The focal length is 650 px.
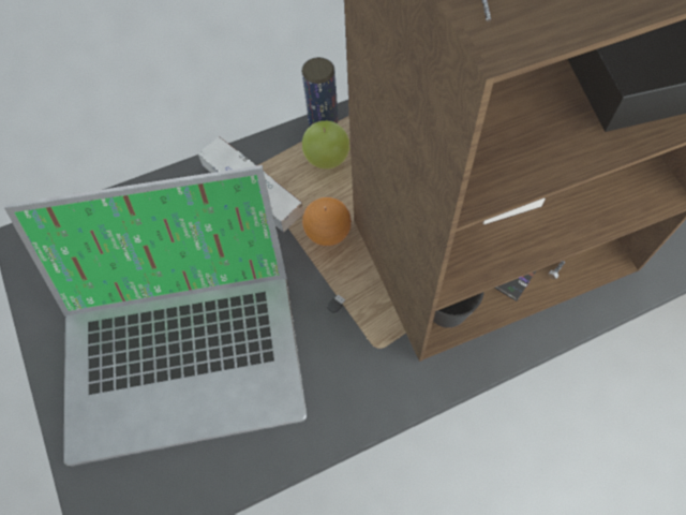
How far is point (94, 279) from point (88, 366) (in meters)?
0.125

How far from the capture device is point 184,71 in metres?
2.228

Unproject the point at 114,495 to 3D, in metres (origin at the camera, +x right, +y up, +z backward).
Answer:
(-0.306, -0.318, -0.895)

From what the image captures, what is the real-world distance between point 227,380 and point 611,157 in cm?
60.1

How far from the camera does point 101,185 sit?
6.706 feet

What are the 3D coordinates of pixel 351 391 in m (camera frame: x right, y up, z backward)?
(0.012, -0.193, -0.942)

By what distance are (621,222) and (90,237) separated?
2.308 feet

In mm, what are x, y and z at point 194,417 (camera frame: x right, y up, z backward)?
(-206, -223, -923)

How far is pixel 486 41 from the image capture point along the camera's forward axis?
0.417 meters

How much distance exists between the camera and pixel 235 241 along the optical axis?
37.39 inches

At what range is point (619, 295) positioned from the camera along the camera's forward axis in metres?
0.989

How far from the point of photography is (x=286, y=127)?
1.147m

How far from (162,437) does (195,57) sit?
5.405 ft

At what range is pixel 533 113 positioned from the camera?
63.9 cm

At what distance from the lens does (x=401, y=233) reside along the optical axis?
0.773 meters

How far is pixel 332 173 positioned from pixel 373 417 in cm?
41.4

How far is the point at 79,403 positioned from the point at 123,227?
0.257 metres

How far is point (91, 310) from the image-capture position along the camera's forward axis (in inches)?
39.27
